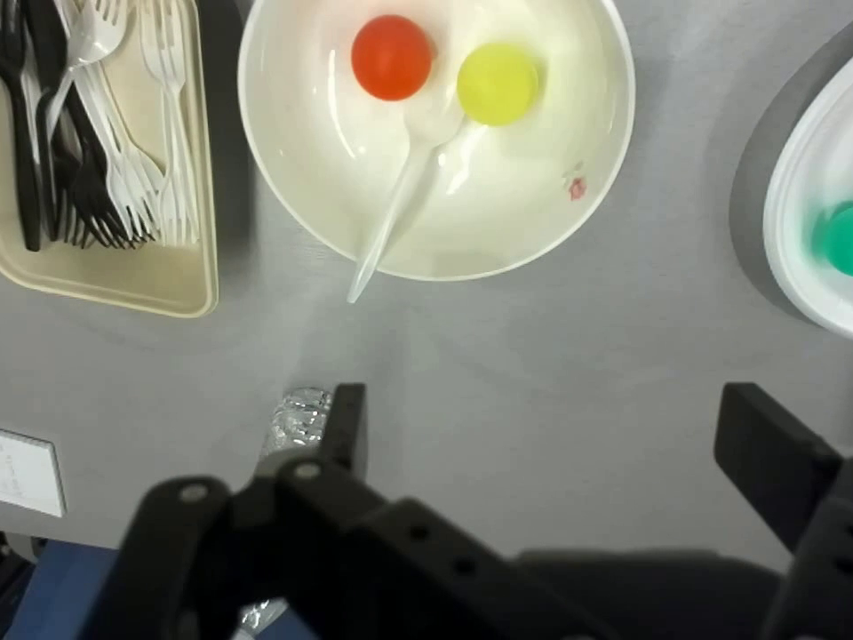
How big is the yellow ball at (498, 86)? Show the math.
Physical size ≈ 3.8 cm
Opposite edges: (498, 43), (498, 125)
Size in the image = 125 - 43 = 82 px
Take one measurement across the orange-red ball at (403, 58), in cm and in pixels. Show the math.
Physical size ≈ 3.8 cm
Opposite edges: (352, 58), (432, 58)
Size in the image = 432 - 352 = 80 px
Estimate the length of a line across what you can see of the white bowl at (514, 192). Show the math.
Physical size ≈ 17.5 cm
Opposite edges: (250, 140), (628, 140)
Size in the image = 628 - 250 = 378 px
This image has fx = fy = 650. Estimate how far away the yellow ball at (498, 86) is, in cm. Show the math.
Distance from the camera = focal length × physical size / size in the image = 650 × 3.8 / 82 = 30.1 cm
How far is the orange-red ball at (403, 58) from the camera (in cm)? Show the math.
Distance from the camera = focal length × physical size / size in the image = 650 × 3.8 / 80 = 30.9 cm
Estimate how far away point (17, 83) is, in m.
0.369
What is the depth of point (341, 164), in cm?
36.3
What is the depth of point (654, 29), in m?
0.323
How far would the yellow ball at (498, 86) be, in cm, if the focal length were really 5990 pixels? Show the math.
Distance from the camera = focal length × physical size / size in the image = 5990 × 3.8 / 82 = 277.6 cm
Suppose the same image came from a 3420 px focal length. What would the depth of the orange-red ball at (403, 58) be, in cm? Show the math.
Distance from the camera = focal length × physical size / size in the image = 3420 × 3.8 / 80 = 162.4 cm
